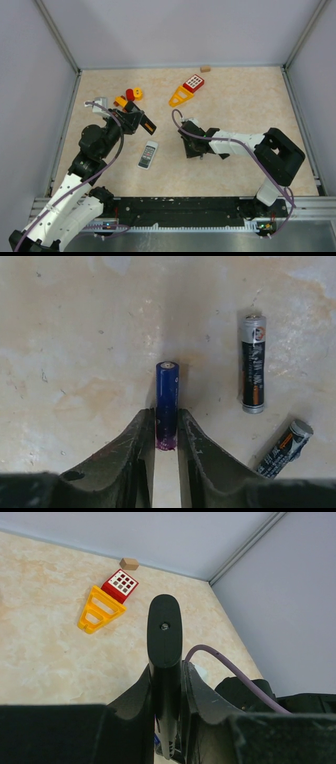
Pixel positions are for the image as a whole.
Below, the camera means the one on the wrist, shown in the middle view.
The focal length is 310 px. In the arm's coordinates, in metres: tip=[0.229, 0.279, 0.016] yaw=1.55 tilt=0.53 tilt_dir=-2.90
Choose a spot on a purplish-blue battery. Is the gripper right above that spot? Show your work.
Purplish-blue battery: at (167, 387)
Going straight down, the gripper lands at: (164, 414)
Gap right in the picture ≈ 0.003 m
Gap up in the picture ≈ 0.017 m
Picture right, in the arm's axes = (cos(yaw), sin(yaw)) = (cos(1.55), sin(1.55)) = (0.021, 1.000)
Picture up, in the arm's axes = (-sin(yaw), cos(yaw)) = (-1.000, 0.021)
Move = gap right · picture right + gap up · picture up = 0.003 · (0.021, 1.000) + 0.017 · (-1.000, 0.021) = (-0.017, 0.003) m
New position = tip + move = (0.229, 0.279) + (-0.017, 0.003) = (0.212, 0.282) m
Distance to move = √((-0.017)² + 0.003²) = 0.017 m
Lined up (within 0.02 m)? 0.017 < 0.02, so yes
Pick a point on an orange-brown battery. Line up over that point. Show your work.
Orange-brown battery: at (285, 448)
Going straight down, the gripper lands at: (164, 414)
Gap right in the picture ≈ 0.057 m
Gap up in the picture ≈ -0.010 m
Picture right, in the arm's axes = (cos(yaw), sin(yaw)) = (cos(1.55), sin(1.55)) = (0.021, 1.000)
Picture up, in the arm's axes = (-sin(yaw), cos(yaw)) = (-1.000, 0.021)
Move = gap right · picture right + gap up · picture up = 0.057 · (0.021, 1.000) + (-0.010) · (-1.000, 0.021) = (0.011, 0.057) m
New position = tip + move = (0.229, 0.279) + (0.011, 0.057) = (0.240, 0.336) m
Distance to move = √(0.011² + 0.057²) = 0.058 m
Lined up before the move (within 0.02 m)? 0.058 ≥ 0.02, so no
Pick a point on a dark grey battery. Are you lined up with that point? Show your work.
Dark grey battery: at (253, 365)
Going straight down, the gripper lands at: (164, 414)
Gap right in the picture ≈ 0.038 m
Gap up in the picture ≈ 0.031 m
Picture right, in the arm's axes = (cos(yaw), sin(yaw)) = (cos(1.55), sin(1.55)) = (0.021, 1.000)
Picture up, in the arm's axes = (-sin(yaw), cos(yaw)) = (-1.000, 0.021)
Move = gap right · picture right + gap up · picture up = 0.038 · (0.021, 1.000) + 0.031 · (-1.000, 0.021) = (-0.030, 0.039) m
New position = tip + move = (0.229, 0.279) + (-0.030, 0.039) = (0.199, 0.318) m
Distance to move = √((-0.030)² + 0.039²) = 0.049 m
Lined up (within 0.02 m)? 0.049 ≥ 0.02, so no
